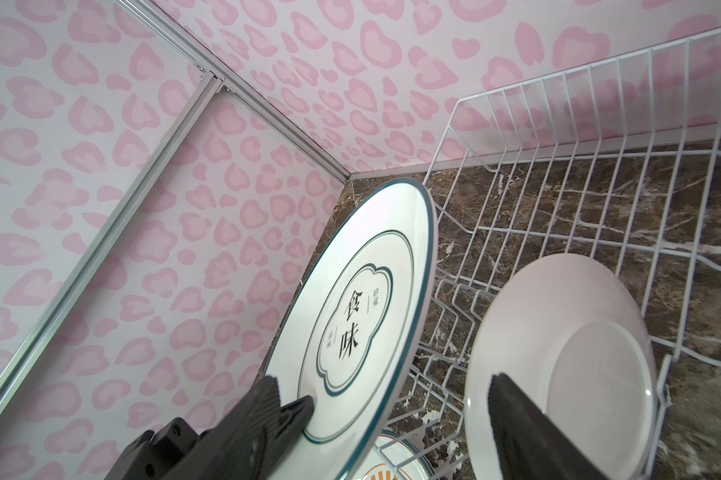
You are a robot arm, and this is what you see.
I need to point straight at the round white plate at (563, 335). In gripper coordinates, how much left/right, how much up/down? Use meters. It's 0.129 m to the right and 0.067 m down in the gripper's frame.
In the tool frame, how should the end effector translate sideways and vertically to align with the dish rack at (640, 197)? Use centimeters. To center the dish rack at (640, 197) on the tool axis, the gripper moves 30.0 cm to the right and 3.1 cm down.
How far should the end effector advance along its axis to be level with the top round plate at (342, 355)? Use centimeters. About 7.1 cm, forward only.
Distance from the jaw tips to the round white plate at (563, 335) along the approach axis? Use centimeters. That'd be 8.8 cm.
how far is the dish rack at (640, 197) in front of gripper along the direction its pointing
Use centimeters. That'd be 25.3 cm.
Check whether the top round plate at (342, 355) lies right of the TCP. No.
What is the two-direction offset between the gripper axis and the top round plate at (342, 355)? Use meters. The alignment correction needed for the top round plate at (342, 355) in the tool frame is 0.026 m to the left and 0.066 m down.
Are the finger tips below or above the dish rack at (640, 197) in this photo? In the photo, the finger tips are below the dish rack at (640, 197).
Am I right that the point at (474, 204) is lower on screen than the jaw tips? No.
